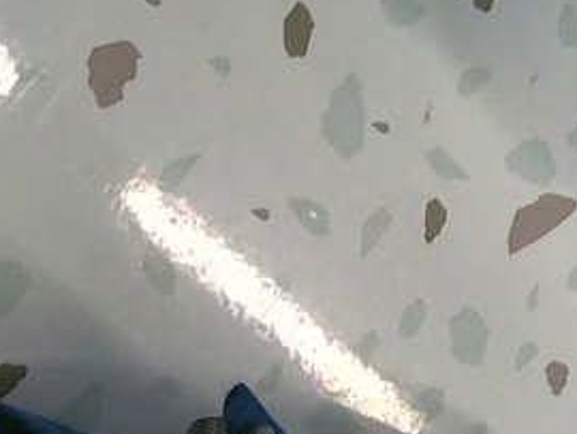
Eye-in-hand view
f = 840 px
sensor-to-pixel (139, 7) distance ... 21.0 cm.
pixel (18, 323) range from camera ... 20.2 cm.
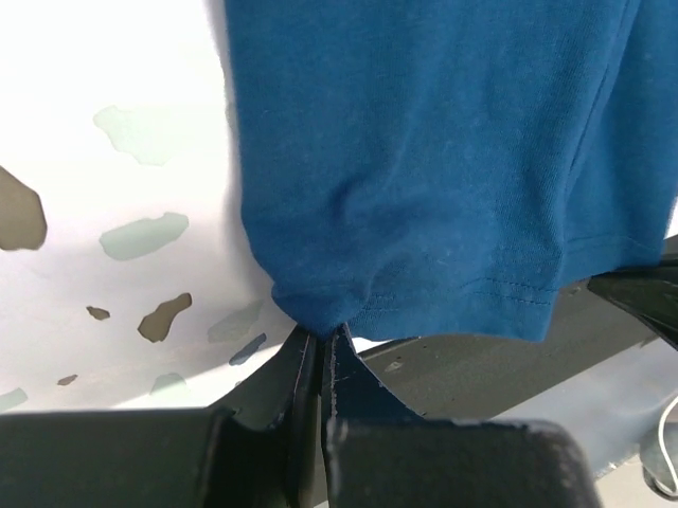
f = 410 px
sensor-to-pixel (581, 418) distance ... 39.2 cm.
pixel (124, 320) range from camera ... 11.4 cm.
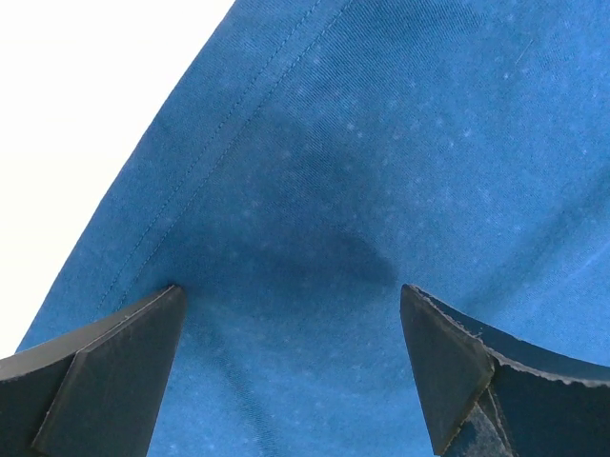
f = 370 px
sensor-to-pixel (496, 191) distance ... 14.7 cm.
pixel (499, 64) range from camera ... 12.9 cm.
